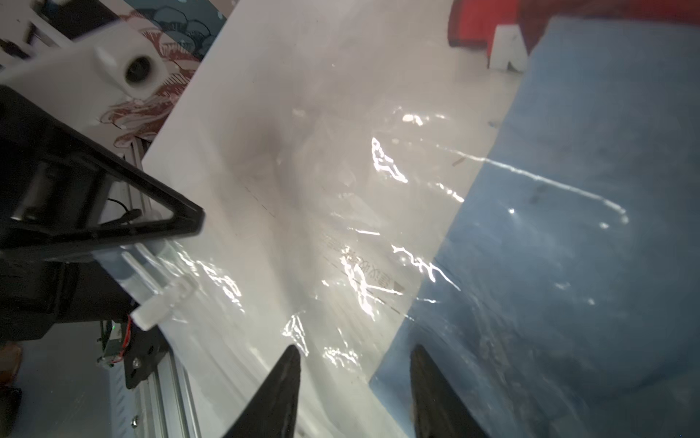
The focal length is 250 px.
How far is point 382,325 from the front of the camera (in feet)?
0.478

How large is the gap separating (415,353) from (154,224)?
0.154 m

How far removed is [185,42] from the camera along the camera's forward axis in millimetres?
430

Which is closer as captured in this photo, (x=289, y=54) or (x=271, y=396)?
(x=271, y=396)

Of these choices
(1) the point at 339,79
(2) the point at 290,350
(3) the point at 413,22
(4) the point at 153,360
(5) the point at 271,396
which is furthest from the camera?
(4) the point at 153,360

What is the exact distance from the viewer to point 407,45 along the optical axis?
18.1cm

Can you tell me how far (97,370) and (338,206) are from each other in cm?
38.7

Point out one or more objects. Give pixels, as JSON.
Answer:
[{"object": "white slider clip", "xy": [162, 303]}, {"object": "folded shirt", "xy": [568, 227]}]

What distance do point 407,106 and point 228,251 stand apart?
20.0cm

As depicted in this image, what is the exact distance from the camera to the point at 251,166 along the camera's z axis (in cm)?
25.1

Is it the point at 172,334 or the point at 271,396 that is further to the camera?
the point at 172,334

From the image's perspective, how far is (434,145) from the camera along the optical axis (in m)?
0.150

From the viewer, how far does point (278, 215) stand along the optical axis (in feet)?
0.697

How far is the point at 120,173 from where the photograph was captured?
133mm

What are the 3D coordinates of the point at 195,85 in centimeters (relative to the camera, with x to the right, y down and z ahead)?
(-24.0, -19.1, 38.2)

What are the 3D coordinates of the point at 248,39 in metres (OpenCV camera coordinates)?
(-0.134, -0.220, 0.325)

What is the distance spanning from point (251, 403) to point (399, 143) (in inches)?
5.82

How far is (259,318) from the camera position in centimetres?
19.7
